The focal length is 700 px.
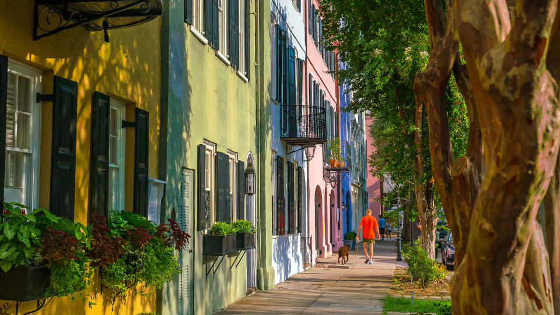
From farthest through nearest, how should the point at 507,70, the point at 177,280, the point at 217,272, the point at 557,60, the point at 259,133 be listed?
the point at 259,133 → the point at 217,272 → the point at 177,280 → the point at 557,60 → the point at 507,70

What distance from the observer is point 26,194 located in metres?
6.57

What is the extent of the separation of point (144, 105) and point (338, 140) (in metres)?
17.2

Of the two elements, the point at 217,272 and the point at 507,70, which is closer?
the point at 507,70

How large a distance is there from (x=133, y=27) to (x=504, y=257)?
6522 mm

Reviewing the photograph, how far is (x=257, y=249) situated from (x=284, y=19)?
697cm

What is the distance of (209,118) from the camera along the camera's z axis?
12312mm

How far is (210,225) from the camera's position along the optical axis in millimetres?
12633

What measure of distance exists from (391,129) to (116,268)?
12657mm

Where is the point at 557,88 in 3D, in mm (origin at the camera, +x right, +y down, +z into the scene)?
(1472, -366, 3723)

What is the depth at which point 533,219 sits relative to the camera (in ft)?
12.1

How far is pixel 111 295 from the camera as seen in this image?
8180 millimetres

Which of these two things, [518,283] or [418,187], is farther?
[418,187]

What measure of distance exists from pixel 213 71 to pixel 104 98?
4.77 m

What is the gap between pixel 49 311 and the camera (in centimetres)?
666

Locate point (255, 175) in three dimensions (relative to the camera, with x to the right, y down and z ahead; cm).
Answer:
(-55, 40, 1584)

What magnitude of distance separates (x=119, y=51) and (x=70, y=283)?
11.2 feet

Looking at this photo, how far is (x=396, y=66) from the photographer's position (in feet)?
53.5

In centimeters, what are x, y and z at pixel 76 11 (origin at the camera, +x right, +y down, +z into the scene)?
(-197, -142, 681)

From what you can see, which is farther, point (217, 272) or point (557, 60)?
point (217, 272)

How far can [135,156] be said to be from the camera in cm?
882

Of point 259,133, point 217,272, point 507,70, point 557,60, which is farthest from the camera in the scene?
point 259,133

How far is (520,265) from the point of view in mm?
3805
